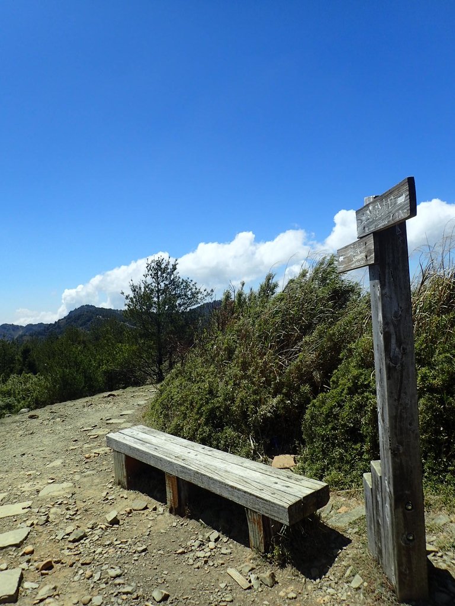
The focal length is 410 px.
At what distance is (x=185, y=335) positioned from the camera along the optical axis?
1097 centimetres

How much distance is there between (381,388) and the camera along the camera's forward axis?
229cm

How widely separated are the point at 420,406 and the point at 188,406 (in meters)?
3.04

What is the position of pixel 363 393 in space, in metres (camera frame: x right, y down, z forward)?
(1.24, 0.83, 3.77)

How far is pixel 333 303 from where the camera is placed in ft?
19.2

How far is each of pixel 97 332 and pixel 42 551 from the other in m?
18.2

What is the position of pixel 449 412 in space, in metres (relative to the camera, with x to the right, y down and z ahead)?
(1.74, 0.86, 3.25)

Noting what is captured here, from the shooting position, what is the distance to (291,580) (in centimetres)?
263

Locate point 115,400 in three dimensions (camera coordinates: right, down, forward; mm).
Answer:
(-2338, 2029, 8609)

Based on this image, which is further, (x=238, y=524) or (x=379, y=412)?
(x=238, y=524)

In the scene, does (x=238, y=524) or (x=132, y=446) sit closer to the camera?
(x=238, y=524)

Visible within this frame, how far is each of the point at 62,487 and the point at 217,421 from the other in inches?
71.6

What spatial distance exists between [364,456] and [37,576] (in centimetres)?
267

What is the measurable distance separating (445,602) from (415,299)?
290 cm

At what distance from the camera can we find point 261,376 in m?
4.97

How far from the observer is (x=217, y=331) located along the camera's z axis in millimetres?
6898

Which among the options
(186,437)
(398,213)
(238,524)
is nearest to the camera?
(398,213)

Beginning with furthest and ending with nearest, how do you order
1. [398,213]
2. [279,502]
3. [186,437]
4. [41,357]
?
1. [41,357]
2. [186,437]
3. [279,502]
4. [398,213]

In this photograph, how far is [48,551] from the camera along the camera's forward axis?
3293 mm

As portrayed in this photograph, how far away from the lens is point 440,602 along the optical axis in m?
2.22

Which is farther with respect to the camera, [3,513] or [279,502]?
[3,513]

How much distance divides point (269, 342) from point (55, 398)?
22.8 feet

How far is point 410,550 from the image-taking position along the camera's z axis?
88.3 inches
